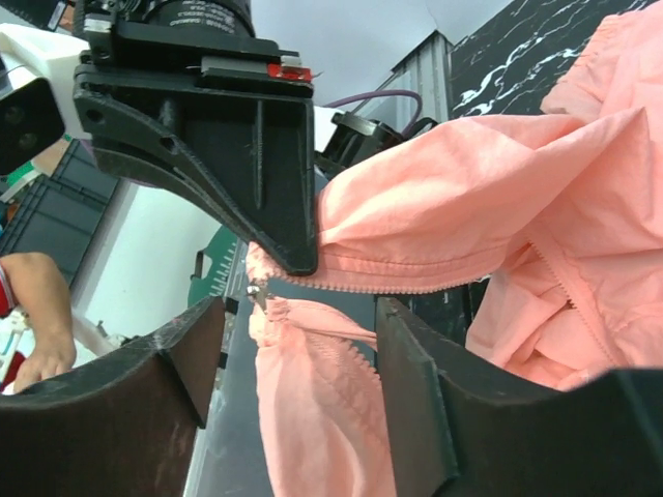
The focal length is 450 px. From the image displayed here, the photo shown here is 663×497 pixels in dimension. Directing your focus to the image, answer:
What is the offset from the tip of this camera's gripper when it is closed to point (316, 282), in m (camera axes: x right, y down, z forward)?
(0.005, -0.004, 0.047)

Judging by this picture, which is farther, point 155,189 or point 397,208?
point 155,189

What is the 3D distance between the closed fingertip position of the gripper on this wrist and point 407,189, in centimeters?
7.5

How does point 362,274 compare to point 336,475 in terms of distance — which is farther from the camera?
point 362,274

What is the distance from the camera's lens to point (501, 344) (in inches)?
13.13

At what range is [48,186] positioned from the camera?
7.168ft

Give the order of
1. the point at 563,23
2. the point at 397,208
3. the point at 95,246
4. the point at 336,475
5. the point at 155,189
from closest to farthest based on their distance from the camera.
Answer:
1. the point at 336,475
2. the point at 397,208
3. the point at 563,23
4. the point at 95,246
5. the point at 155,189

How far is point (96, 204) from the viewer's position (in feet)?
7.51

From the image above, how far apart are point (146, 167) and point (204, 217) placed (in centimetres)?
252.5

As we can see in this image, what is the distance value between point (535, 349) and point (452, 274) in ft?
0.52

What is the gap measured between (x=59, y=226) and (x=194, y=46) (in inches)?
92.32

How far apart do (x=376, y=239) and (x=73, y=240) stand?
2.35 metres

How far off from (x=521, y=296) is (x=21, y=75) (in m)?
0.34

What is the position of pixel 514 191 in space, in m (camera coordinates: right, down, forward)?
(0.083, -0.026, 0.205)

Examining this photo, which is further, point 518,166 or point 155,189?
point 155,189

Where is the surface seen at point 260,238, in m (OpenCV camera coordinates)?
(-0.030, -0.004, 0.188)

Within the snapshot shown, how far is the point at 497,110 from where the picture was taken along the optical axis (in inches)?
20.47

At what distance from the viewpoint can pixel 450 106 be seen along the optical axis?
600 millimetres

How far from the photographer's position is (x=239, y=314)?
0.85 m

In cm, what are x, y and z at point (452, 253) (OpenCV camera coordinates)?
(5.7, 0.2, 21.5)

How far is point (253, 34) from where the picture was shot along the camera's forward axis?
232 millimetres

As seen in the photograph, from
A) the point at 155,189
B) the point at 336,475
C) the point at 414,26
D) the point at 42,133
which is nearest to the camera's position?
the point at 336,475

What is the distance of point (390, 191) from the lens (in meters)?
0.19

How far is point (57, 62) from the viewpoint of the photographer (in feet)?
0.63

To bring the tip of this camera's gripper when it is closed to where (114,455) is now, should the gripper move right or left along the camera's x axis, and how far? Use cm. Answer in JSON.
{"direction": "left", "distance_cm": 2.2}

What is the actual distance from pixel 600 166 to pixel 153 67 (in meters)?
0.26

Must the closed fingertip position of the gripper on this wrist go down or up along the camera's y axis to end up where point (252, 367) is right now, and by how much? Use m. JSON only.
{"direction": "down", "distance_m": 0.173}
